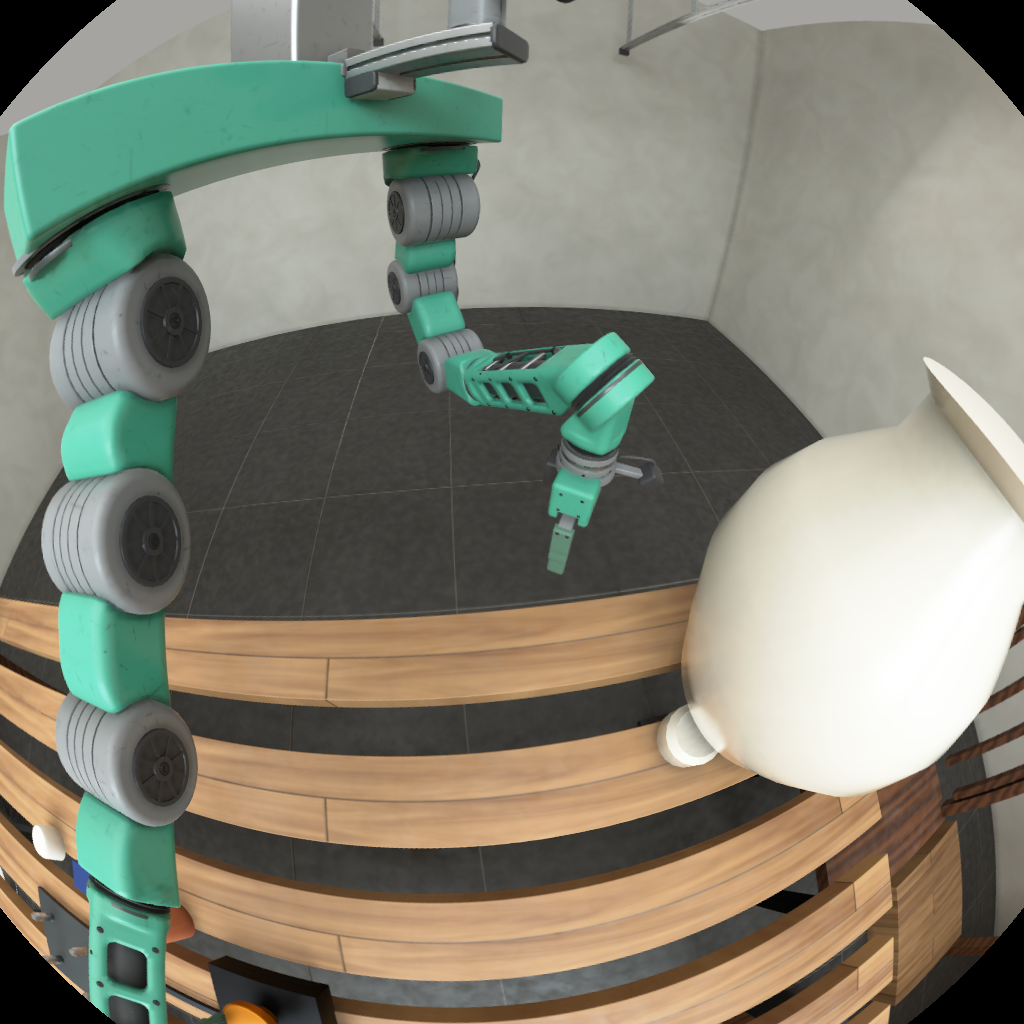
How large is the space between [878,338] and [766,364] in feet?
3.90

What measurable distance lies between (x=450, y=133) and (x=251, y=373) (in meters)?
3.01

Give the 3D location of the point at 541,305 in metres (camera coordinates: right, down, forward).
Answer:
(0.267, -1.868, 3.186)

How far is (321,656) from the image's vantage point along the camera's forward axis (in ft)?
1.68

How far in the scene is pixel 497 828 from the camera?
37.4 cm

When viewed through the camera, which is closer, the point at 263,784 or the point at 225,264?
the point at 263,784

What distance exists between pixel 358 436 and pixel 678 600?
1.82 m

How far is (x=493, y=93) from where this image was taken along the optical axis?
5.451ft

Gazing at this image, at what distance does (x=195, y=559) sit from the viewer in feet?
4.58

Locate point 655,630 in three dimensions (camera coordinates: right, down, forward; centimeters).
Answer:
(22.3, 18.4, 55.8)

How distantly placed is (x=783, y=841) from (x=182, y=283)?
0.93 meters

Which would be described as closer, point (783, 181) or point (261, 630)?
point (261, 630)

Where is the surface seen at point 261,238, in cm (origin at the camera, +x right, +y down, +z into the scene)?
(-209.4, -228.6, 221.3)

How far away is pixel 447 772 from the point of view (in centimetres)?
42.0

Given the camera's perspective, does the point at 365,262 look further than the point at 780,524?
Yes

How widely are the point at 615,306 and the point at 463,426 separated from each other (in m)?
2.29

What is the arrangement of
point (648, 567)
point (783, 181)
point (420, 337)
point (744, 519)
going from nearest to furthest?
point (744, 519) < point (420, 337) < point (648, 567) < point (783, 181)

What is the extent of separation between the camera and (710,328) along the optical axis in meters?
3.23

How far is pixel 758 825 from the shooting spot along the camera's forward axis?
0.35m

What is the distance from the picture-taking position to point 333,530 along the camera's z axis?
1.54 metres

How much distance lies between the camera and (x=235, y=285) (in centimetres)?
245.3

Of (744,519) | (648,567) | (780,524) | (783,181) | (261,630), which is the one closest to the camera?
(780,524)

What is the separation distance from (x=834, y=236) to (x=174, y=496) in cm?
339.6
